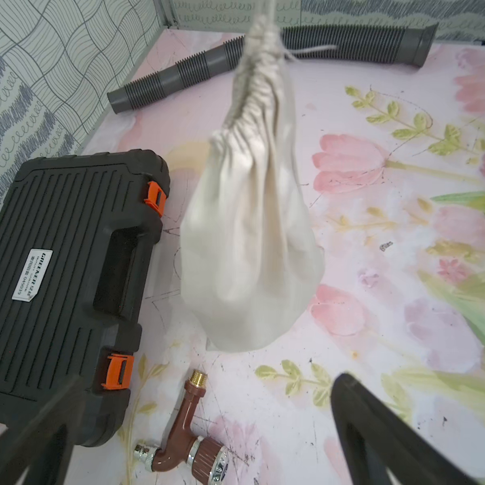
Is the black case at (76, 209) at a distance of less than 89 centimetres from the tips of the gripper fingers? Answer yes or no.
yes
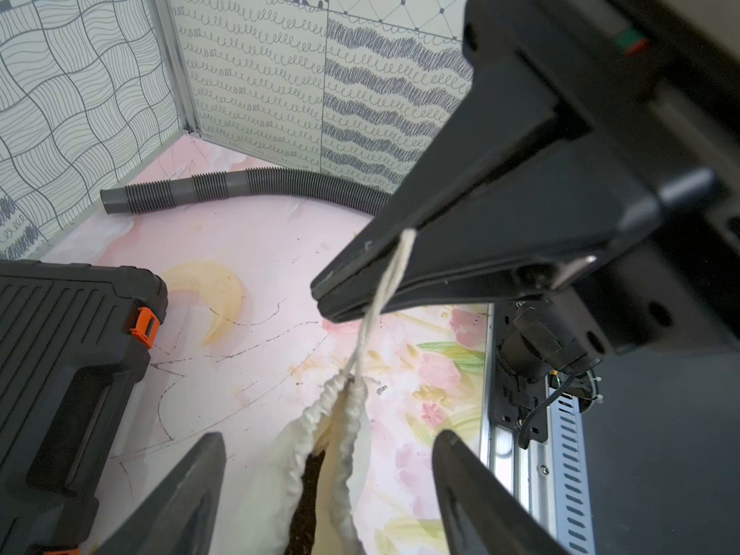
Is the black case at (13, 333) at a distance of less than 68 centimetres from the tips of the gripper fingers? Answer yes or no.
yes
